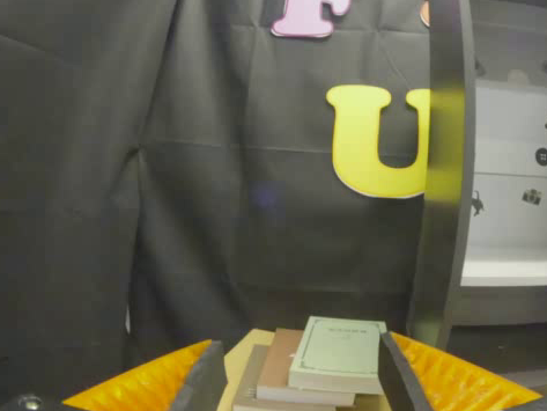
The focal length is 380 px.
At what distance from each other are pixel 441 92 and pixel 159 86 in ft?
2.944

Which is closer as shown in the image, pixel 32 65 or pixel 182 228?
pixel 32 65

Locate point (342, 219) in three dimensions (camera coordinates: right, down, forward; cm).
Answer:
(19.3, 4.7, 102.0)

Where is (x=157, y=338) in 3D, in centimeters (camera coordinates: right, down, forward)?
(-41.4, 55.0, 120.8)

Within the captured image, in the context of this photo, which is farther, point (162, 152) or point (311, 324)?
point (162, 152)

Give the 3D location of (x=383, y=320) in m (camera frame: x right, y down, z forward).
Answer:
(0.308, 0.385, 0.995)

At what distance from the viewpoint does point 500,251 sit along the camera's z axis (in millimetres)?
648

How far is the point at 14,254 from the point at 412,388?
922 millimetres

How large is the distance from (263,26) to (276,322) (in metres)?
1.090

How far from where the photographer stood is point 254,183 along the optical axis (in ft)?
3.538

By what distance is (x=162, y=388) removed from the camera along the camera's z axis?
0.112 metres

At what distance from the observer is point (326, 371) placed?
0.615 metres

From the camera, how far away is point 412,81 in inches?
38.89

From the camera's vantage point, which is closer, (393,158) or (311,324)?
(311,324)

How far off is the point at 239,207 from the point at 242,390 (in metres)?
0.605

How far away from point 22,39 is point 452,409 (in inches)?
40.53

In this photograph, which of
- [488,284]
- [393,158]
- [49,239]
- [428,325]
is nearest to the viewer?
[488,284]

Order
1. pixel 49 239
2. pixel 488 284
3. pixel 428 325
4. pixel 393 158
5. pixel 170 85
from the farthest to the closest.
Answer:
pixel 170 85, pixel 393 158, pixel 49 239, pixel 428 325, pixel 488 284

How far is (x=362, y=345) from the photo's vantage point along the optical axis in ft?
2.378

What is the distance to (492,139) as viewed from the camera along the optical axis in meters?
0.721

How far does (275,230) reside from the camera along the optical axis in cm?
107.2

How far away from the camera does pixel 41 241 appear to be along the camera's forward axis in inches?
31.89

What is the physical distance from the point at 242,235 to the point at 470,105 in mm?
790
